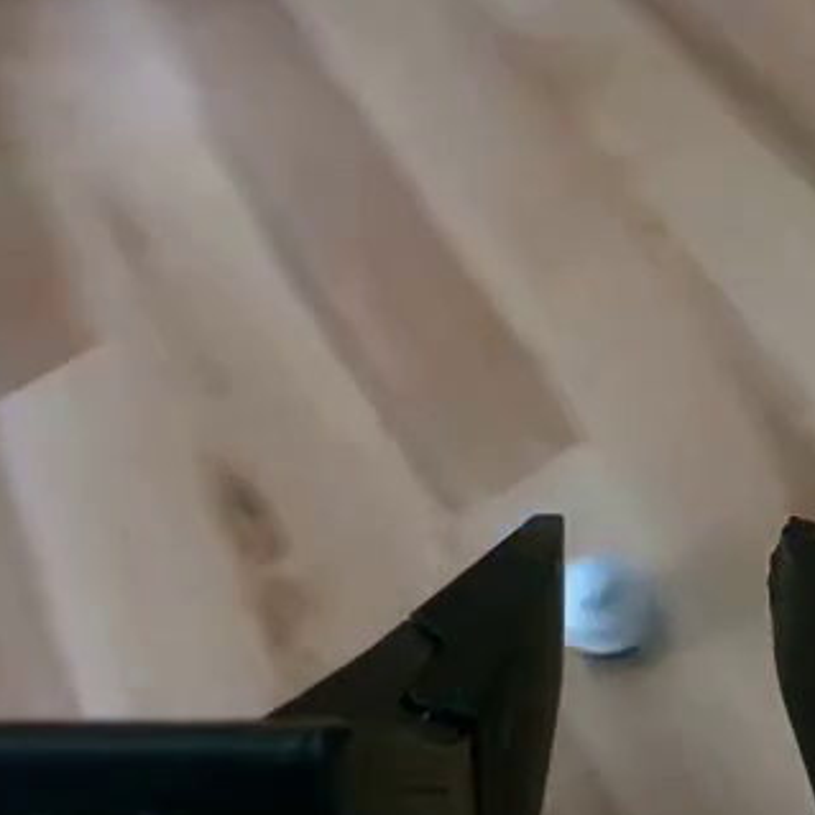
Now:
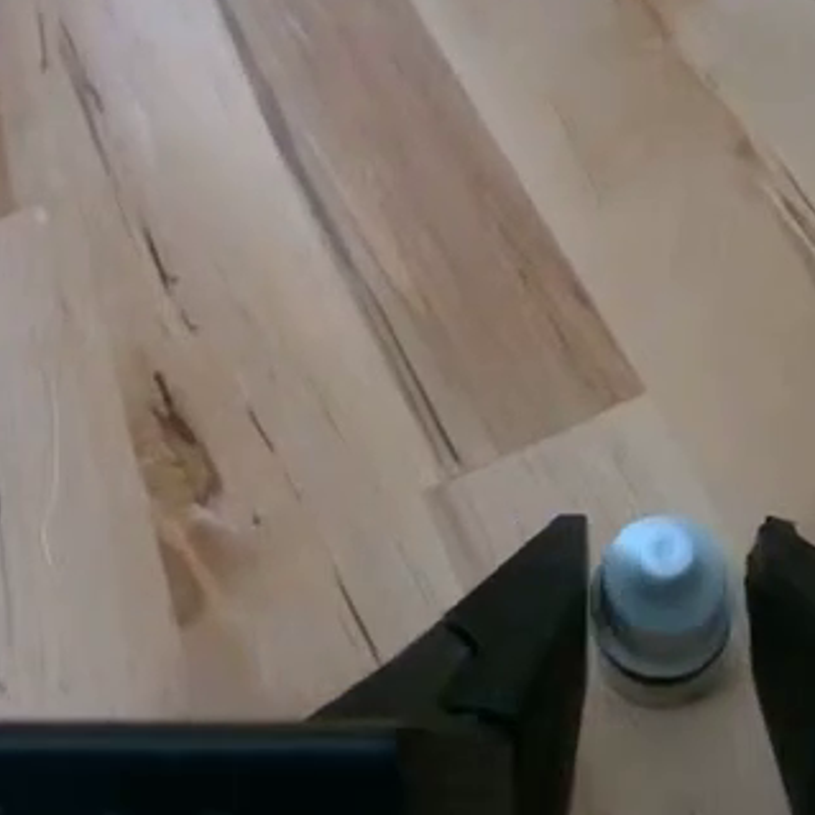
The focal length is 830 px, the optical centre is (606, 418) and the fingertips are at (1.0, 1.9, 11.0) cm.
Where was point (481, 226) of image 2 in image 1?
[451, 314]
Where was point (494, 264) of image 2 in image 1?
[464, 347]
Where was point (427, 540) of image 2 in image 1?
[440, 571]
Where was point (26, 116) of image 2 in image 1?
[89, 262]
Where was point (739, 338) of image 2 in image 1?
[656, 387]
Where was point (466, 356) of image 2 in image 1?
[451, 426]
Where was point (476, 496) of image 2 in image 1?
[470, 535]
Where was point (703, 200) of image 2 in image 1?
[622, 272]
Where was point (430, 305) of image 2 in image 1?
[419, 387]
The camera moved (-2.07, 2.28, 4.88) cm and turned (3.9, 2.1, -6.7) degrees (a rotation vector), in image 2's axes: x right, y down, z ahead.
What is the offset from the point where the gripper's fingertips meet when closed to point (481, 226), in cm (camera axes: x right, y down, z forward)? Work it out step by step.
Same point in image 1: (451, 314)
Lens distortion: small
Corrected for the turn = (451, 314) rotated by (-3.9, -2.1, 6.7) degrees = (430, 351)
Disparity in y = 351 - 226 = 125 px
Pixels from centre = 351 - 418 = -67 px
Depth = (focal length * move down - pixels from centre * move ahead) / disparity = (830 * 2.28 - (-67) * 4.88) / 125 = (1892.4 - (-326.96)) / 125 = 2219.36 / 125 = 17.8 cm
Right of the camera = (x - centre x) * depth / focal length = (481 - 606) * 17.8 / 830 = -2.7 cm
Down from the camera = (y - centre y) * depth / focal length = (226 - 418) * 17.8 / 830 = -4.1 cm
Offset = (right, down, depth) - fingertips = (-2.7, -4.1, 17.8) - (1.0, 1.9, 11.0) = (-3.7, -6.0, 6.8) cm
If I closed now, would that point be between the fingertips? no
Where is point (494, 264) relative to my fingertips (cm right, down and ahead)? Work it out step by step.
Same point in image 1: (464, 347)
Lens distortion: small
Corrected for the turn = (464, 347) rotated by (-3.9, -2.1, 6.7) degrees = (439, 385)
Disparity in y = 385 - 264 = 121 px
Pixels from centre = 385 - 418 = -33 px
Depth = (focal length * move down - pixels from centre * move ahead) / disparity = (830 * 2.28 - (-33) * 4.88) / 121 = (1892.4 - (-161.04)) / 121 = 2053.44 / 121 = 17.0 cm
Right of the camera = (x - centre x) * depth / focal length = (494 - 606) * 17.0 / 830 = -2.3 cm
Down from the camera = (y - centre y) * depth / focal length = (264 - 418) * 17.0 / 830 = -3.2 cm
Offset = (right, down, depth) - fingertips = (-2.3, -3.2, 17.0) - (1.0, 1.9, 11.0) = (-3.3, -5.1, 6.0) cm
If I closed now, would that point be between the fingertips? no
